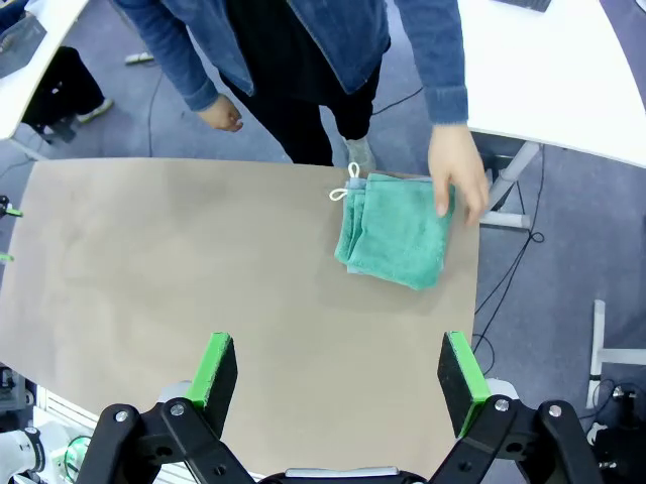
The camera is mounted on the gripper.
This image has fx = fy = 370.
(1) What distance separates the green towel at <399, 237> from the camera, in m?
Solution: 0.619 meters
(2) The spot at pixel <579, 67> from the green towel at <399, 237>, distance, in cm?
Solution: 70.5 centimeters
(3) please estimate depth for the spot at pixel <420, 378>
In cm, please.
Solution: 59.1 centimeters
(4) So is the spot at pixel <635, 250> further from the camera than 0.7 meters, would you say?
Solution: yep
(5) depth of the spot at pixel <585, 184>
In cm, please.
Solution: 148.7 centimeters
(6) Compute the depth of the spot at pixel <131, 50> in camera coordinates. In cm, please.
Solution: 208.0 centimeters
